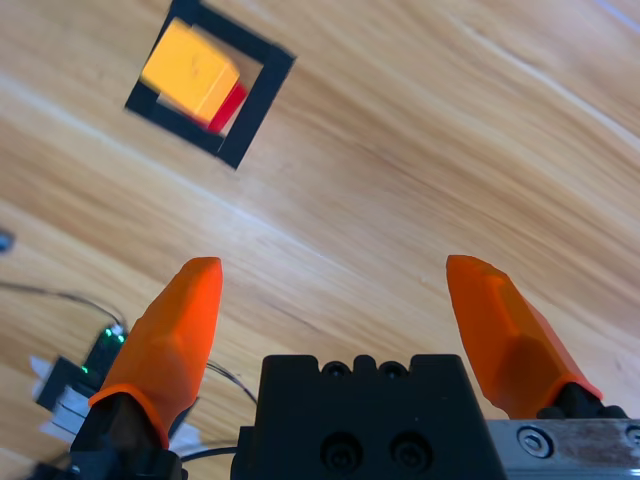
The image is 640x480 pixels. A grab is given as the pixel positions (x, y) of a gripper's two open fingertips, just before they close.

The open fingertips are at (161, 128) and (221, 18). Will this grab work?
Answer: Yes

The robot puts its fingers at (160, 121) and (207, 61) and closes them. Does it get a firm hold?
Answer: No

